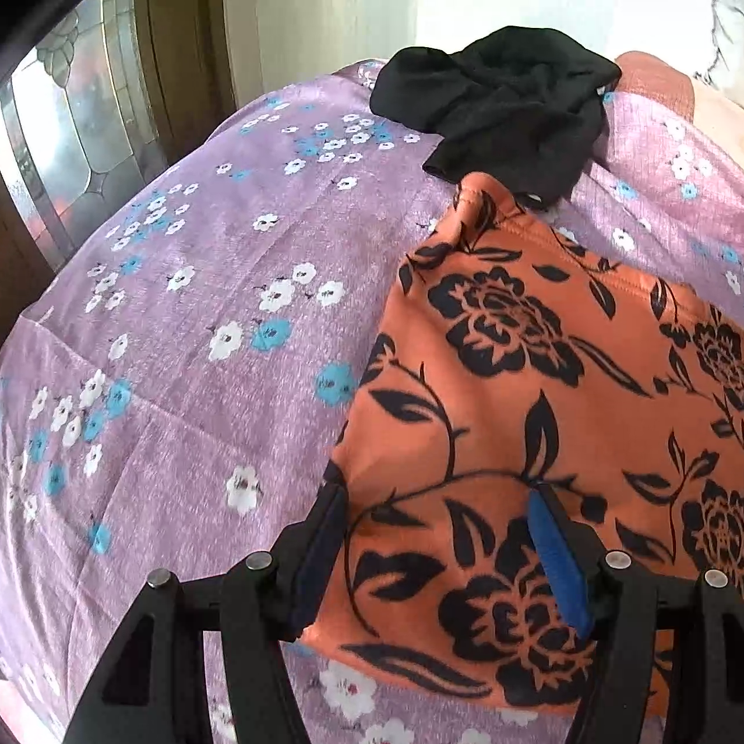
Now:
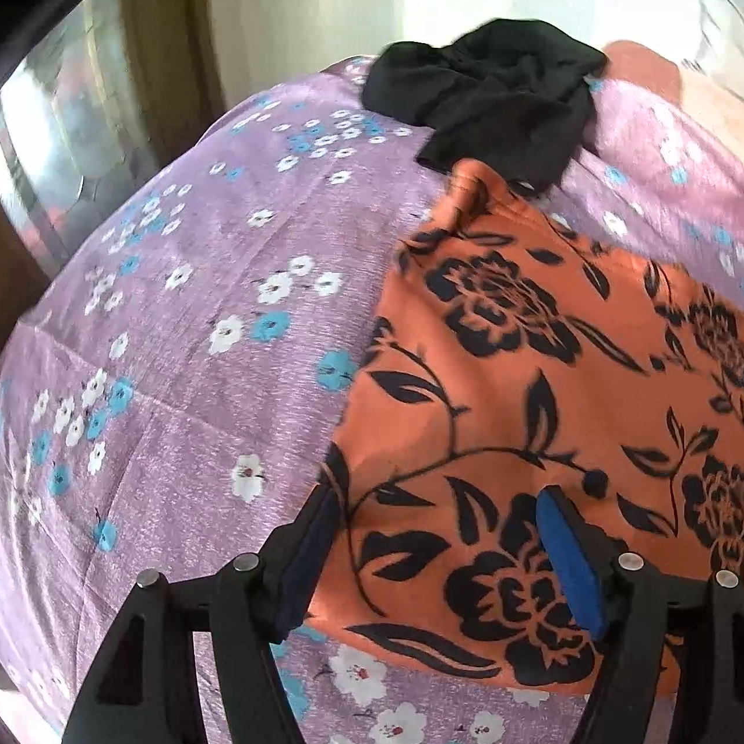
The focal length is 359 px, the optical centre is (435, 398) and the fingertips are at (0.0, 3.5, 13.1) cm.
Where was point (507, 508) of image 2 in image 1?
[504, 532]
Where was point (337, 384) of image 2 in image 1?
[337, 398]
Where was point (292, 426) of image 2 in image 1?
[290, 439]
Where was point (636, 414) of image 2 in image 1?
[637, 438]
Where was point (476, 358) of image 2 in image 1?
[478, 378]
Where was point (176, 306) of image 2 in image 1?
[177, 310]
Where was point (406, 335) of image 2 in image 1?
[408, 352]
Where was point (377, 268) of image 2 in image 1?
[381, 279]
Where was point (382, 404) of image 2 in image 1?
[382, 423]
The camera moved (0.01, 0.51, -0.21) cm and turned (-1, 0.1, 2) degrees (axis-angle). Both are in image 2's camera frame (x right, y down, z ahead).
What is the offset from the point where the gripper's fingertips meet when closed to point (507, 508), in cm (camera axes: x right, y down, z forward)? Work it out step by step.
Match in image 1: (504, 532)
Lens distortion: too large to triangulate
Estimated depth ~ 12.1 cm
Right of the camera ~ 2.6 cm
Down from the camera ~ 3.9 cm
Offset = (right, down, depth) - fingertips = (2.6, 3.9, 12.1) - (0.0, 3.5, 13.1) = (2.6, 0.4, -1.0) cm
Is that point where the fingertips would close? maybe
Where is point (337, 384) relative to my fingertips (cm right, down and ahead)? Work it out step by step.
Match in image 1: (337, 398)
Lens distortion: too large to triangulate
Estimated depth ~ 16.8 cm
Right of the camera = (x - centre x) * depth / focal length = (337 - 435) * 16.8 / 359 = -4.6 cm
Down from the camera = (y - centre y) * depth / focal length = (384 - 398) * 16.8 / 359 = -0.7 cm
Offset = (right, down, depth) - fingertips = (-4.6, -0.7, 16.8) - (0.0, 3.5, 13.1) = (-4.6, -4.2, 3.7) cm
Is that point where the fingertips would close? no
